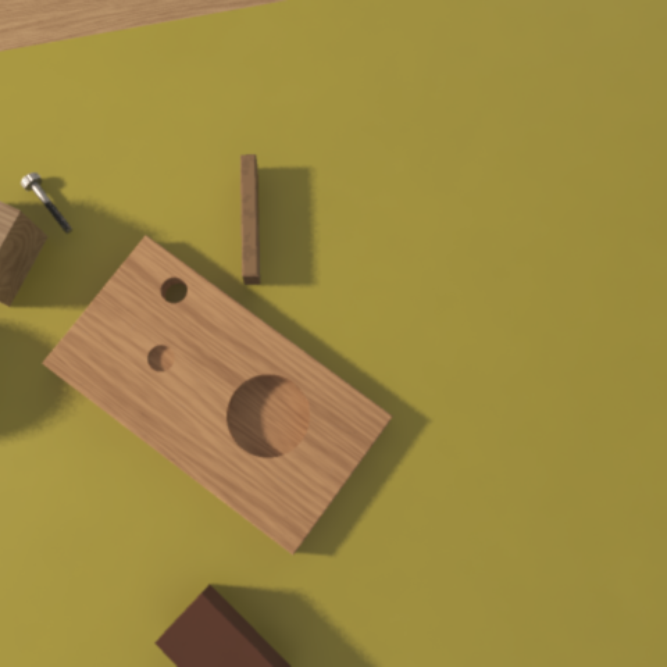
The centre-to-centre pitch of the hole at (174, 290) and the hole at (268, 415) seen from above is 3 in.
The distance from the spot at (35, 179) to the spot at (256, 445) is 7 in.
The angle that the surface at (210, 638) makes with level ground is 0°.
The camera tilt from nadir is 10°.
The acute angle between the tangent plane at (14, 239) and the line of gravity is 0°.
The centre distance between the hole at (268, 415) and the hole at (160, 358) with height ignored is 2 in.
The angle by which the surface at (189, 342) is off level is 0°.
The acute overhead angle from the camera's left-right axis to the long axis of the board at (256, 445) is 36°.
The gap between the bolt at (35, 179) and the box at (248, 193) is 3 in.
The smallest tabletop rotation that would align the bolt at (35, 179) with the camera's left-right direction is 52°.
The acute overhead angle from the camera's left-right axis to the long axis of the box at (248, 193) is 88°.
